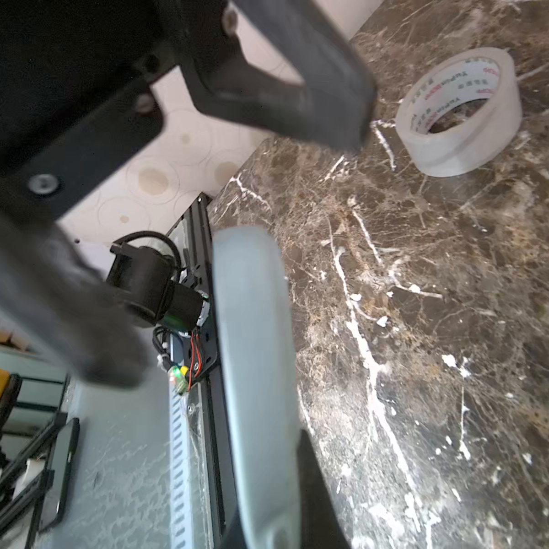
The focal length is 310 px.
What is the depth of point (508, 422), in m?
0.20
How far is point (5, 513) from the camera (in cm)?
65.6
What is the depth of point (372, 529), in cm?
22.3
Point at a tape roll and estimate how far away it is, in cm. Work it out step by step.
Position in the image: (475, 75)
Endpoints: (437, 65), (490, 159)
Apparent size = sqrt((490 - 437)^2 + (159 - 65)^2) = 108 px
Physical size: about 10.3 cm
Distance from the camera = focal length * physical size / apparent size = 310 * 10.3 / 108 = 29.6 cm
